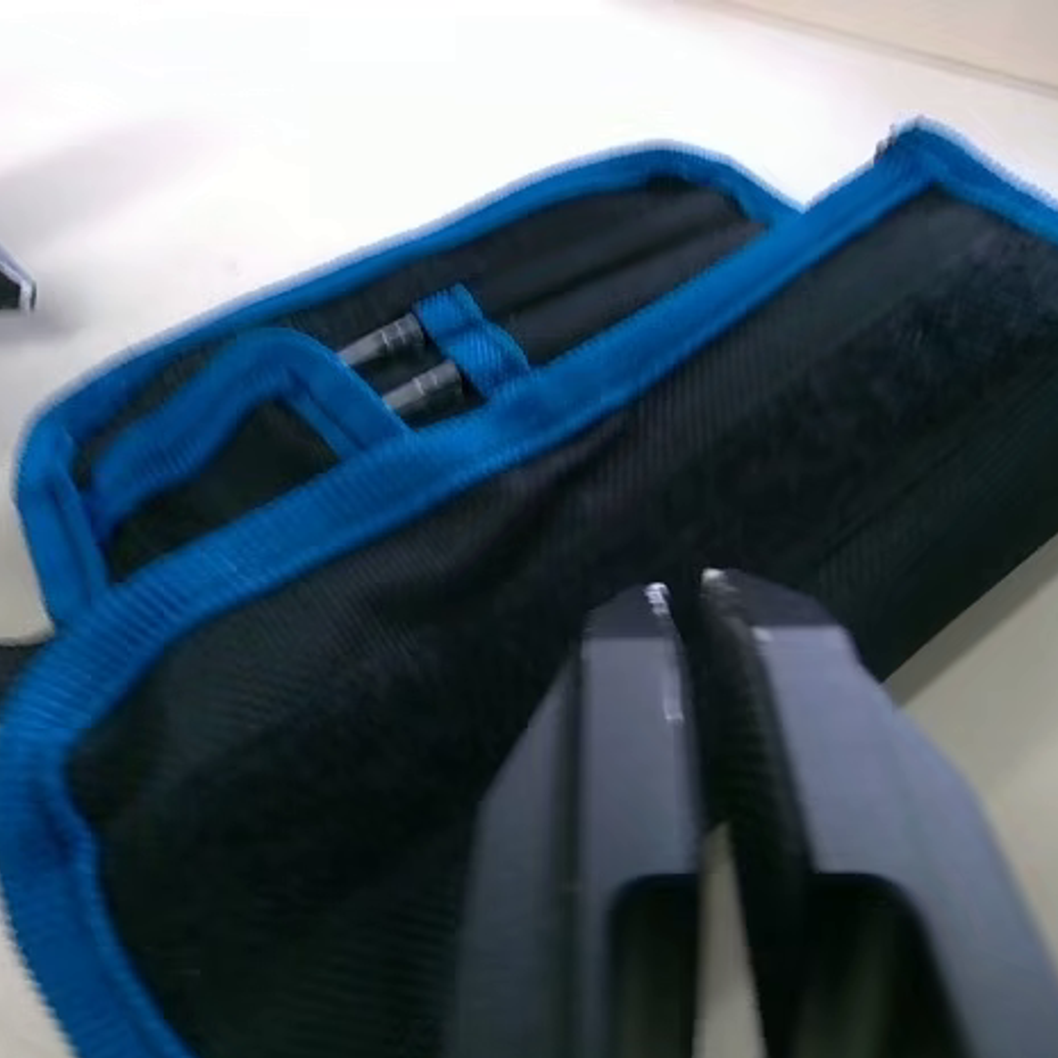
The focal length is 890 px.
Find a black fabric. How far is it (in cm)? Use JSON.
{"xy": [952, 385], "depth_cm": 13.3}
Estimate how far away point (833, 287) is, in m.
0.146
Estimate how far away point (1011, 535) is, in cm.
13.5
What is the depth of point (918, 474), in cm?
13.2
